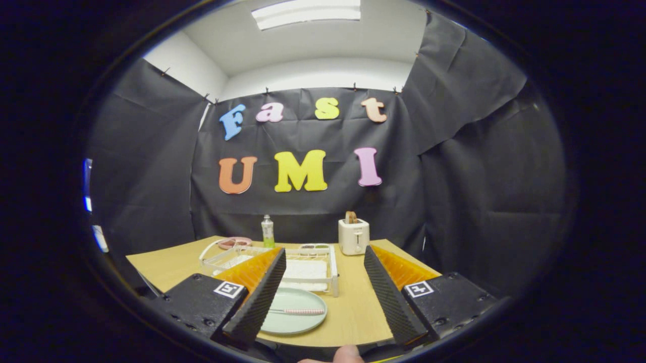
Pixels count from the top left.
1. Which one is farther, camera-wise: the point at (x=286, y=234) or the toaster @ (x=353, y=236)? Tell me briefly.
The point at (x=286, y=234) is further away.
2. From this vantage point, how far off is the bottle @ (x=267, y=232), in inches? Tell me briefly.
About 28.6 inches.
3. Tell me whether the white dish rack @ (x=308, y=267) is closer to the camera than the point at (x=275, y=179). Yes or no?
yes
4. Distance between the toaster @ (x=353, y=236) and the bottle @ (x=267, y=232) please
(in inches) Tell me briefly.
~16.0 inches
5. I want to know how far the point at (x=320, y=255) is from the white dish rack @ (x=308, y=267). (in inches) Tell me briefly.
Best guess: 5.3 inches.
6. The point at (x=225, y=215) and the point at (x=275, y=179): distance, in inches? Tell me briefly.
roughly 18.8 inches
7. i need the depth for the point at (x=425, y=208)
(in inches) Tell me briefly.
Close to 39.5 inches.
